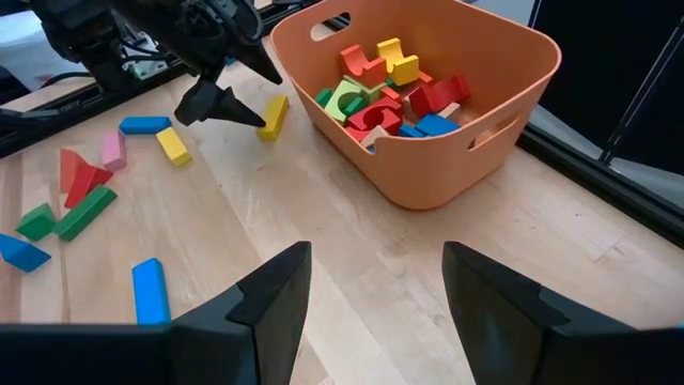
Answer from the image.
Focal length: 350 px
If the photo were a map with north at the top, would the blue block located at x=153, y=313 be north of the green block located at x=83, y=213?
no

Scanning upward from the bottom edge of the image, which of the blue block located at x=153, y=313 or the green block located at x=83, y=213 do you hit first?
the blue block

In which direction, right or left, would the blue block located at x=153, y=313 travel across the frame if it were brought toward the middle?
right

